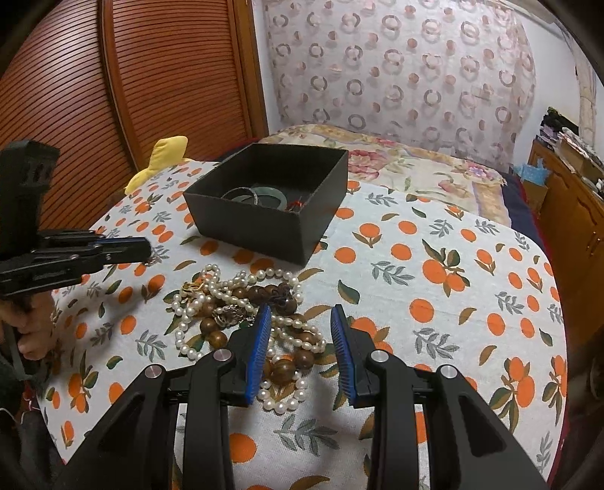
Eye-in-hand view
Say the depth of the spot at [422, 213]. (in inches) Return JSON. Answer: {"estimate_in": 9.4}
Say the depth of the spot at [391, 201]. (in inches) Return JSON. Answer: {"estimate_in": 10.2}
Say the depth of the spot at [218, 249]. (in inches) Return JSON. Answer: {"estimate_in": 8.8}
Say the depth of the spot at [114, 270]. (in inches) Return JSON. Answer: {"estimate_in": 8.6}
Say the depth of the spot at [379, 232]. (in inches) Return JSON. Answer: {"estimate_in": 8.8}
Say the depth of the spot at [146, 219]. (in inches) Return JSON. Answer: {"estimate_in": 11.2}
